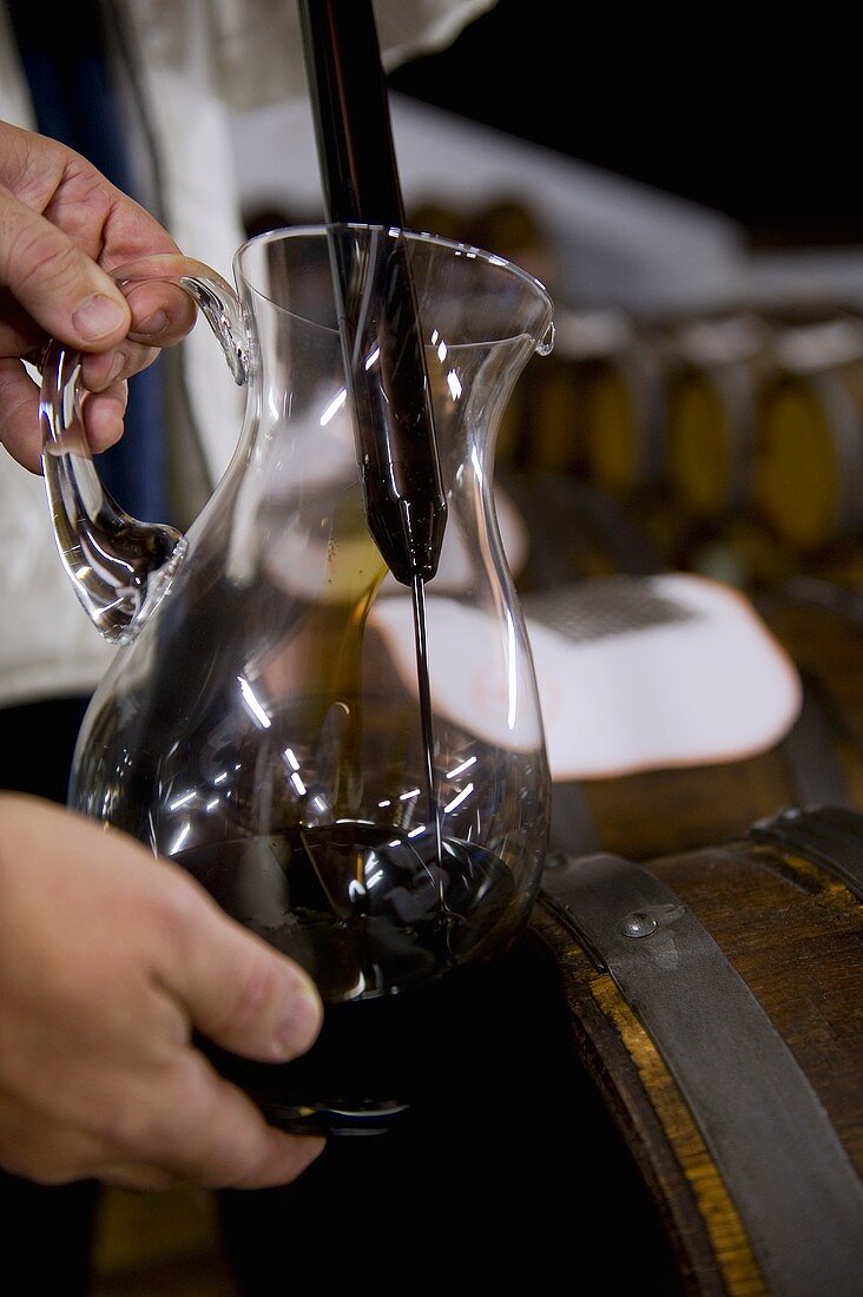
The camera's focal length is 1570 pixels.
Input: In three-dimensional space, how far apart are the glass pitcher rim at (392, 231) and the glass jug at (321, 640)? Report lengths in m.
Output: 0.11 m
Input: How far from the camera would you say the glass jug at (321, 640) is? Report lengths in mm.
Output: 412 mm
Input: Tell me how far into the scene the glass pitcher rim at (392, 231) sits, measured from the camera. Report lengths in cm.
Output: 38 cm
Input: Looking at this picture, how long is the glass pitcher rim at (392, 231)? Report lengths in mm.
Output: 75 mm
